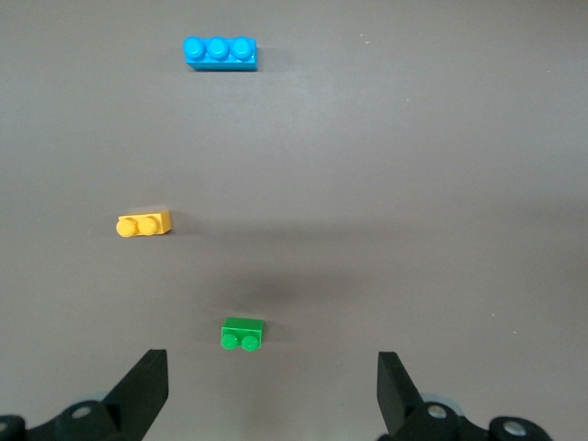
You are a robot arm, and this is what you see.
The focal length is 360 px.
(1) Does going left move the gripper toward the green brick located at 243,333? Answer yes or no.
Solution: yes
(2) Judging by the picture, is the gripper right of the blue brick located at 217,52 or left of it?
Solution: right
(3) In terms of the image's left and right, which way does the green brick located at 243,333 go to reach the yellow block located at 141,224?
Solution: left
